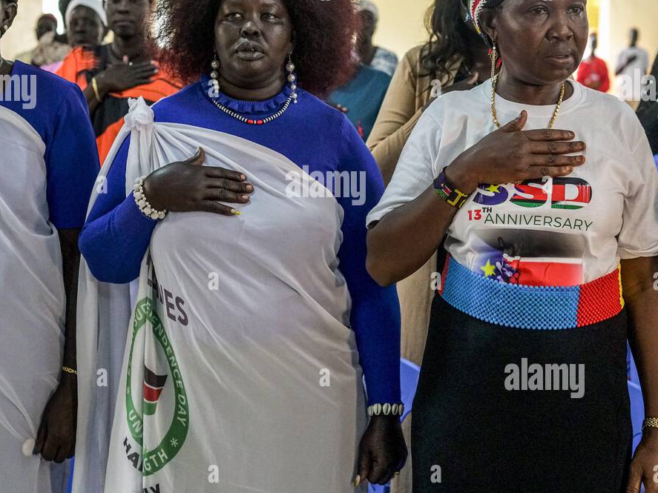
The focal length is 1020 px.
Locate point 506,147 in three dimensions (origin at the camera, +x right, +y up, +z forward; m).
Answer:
(0.32, 0.18, 1.86)

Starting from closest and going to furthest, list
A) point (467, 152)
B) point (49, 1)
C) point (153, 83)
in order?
point (467, 152) → point (153, 83) → point (49, 1)

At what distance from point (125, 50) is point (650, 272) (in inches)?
113

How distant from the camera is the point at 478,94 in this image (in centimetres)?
207

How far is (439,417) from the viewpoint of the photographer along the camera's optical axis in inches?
80.4

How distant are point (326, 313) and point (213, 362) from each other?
0.27 metres

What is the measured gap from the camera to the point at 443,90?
2924mm

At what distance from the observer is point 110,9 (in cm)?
441

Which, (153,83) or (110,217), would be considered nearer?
(110,217)

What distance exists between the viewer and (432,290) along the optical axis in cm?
284

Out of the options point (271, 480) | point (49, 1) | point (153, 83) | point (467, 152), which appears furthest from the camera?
point (49, 1)

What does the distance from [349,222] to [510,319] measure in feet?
1.59

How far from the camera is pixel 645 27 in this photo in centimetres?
1763

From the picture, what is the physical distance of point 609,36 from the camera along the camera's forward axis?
58.3 ft

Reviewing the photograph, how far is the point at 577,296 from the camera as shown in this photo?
1.94 m

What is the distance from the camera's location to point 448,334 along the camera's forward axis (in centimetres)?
204

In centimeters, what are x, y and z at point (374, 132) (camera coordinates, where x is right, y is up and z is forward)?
(14, 36, 318)

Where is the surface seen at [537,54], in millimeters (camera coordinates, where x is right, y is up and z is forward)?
(396, 365, 1926)

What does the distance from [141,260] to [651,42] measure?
17.0 m

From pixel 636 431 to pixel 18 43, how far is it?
10.2 m

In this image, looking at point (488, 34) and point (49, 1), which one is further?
point (49, 1)

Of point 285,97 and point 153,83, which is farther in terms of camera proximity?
point 153,83

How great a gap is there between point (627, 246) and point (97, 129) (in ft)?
8.21
